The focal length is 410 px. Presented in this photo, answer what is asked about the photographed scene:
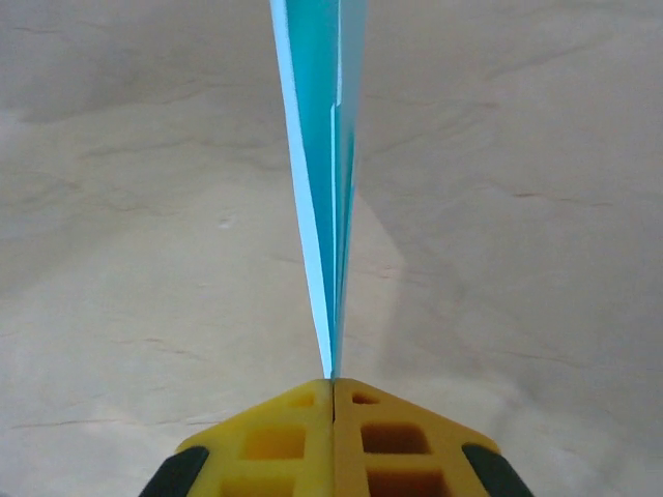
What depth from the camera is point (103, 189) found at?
0.733 ft

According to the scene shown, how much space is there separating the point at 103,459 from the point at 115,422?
0.017m

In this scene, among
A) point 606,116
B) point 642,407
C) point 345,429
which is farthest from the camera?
point 606,116

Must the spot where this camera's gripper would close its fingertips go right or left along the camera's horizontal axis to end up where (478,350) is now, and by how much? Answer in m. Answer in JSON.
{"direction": "right", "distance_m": 0.073}

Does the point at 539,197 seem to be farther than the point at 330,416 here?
Yes

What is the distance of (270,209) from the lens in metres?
0.218

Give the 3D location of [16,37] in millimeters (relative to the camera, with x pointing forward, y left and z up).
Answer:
(244, 188, 128)

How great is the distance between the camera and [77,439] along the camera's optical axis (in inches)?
7.80

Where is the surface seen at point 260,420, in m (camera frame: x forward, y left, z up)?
(0.072, 0.012, -0.031)

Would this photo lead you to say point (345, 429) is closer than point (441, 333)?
Yes

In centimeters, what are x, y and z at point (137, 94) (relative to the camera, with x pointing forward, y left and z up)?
(23.4, 11.0, 9.0)

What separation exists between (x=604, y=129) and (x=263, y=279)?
20.2 cm

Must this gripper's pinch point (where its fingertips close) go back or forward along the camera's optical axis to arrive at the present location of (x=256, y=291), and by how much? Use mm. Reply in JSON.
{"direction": "forward", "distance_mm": 117}

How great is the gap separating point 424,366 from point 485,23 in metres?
0.199

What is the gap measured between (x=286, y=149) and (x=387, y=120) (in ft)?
0.193

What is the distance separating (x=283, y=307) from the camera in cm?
20.8

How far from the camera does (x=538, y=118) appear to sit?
0.224 metres

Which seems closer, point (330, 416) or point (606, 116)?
point (330, 416)

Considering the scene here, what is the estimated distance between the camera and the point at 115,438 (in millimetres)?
198

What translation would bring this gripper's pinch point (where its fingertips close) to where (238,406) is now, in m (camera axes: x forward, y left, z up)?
(0.106, 0.045, -0.042)

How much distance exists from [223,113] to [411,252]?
131mm

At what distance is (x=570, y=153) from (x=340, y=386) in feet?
0.665

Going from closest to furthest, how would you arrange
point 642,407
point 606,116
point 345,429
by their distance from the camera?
point 345,429 < point 642,407 < point 606,116

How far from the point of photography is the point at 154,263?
214 mm

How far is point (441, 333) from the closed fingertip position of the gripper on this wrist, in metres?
0.123

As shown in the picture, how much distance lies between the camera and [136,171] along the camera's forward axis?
225 millimetres

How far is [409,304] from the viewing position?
8.10 inches
